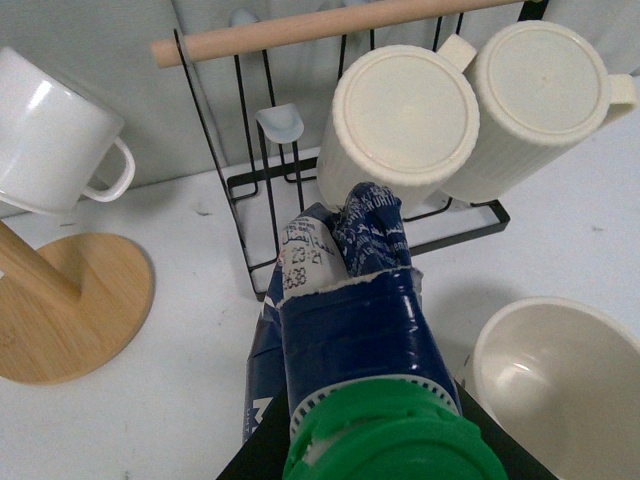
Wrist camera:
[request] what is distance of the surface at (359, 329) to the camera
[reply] It's roughly 0.060 m from the lens.
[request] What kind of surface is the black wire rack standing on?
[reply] It is standing on a flat, white surface.
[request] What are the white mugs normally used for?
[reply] Holding drinks
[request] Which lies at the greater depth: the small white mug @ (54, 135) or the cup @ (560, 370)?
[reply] The cup is further.
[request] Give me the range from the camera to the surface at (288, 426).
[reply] I'd estimate 0.066 m.
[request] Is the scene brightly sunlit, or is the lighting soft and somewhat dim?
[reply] Soft and somewhat dim
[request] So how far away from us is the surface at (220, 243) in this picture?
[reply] About 0.345 m from the camera.
